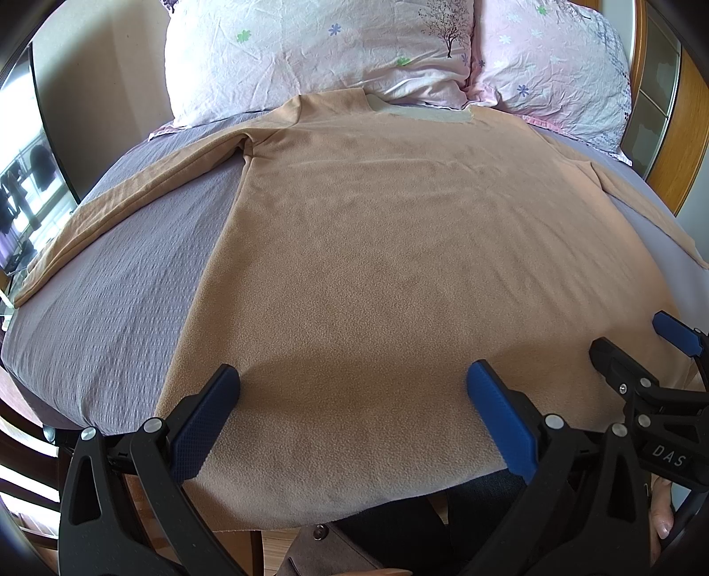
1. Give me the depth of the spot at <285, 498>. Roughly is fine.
8 cm
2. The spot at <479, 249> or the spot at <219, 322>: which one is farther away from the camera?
The spot at <479, 249>
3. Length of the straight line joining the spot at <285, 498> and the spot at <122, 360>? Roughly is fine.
12 cm
